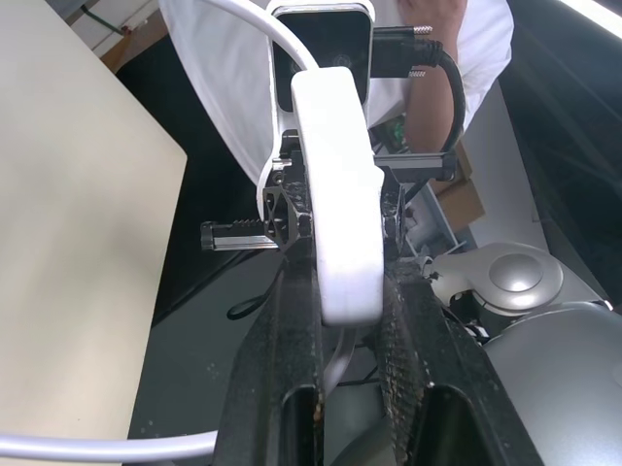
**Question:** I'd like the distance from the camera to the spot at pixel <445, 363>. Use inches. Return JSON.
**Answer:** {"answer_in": 2.5}

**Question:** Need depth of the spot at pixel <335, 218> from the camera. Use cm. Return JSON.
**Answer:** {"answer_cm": 8.0}

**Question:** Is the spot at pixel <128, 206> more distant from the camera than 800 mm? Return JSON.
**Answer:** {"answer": false}

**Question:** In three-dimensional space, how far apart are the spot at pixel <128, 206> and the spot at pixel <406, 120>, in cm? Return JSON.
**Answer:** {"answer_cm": 49.2}

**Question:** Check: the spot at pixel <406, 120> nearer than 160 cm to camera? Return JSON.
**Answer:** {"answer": true}

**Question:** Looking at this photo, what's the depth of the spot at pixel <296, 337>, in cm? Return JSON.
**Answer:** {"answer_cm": 6.5}

